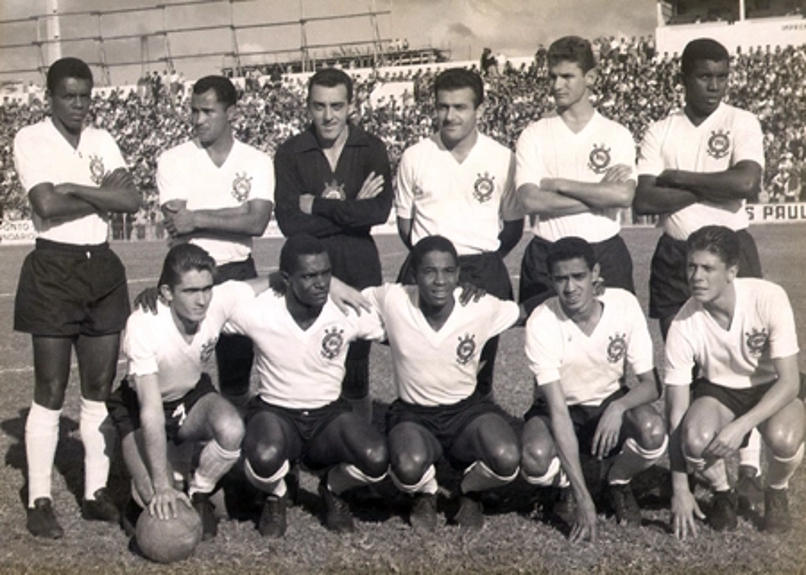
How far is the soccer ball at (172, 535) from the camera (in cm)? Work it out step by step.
Edges: (134, 532), (202, 532)
True size ≈ 28.2 cm
Size in pixels = 202 − 134 = 68 px
Focal length ≈ 1010 px
Depth = focal length × true size / size in pixels = 1010 × 28.2 / 68 = 418.9 cm
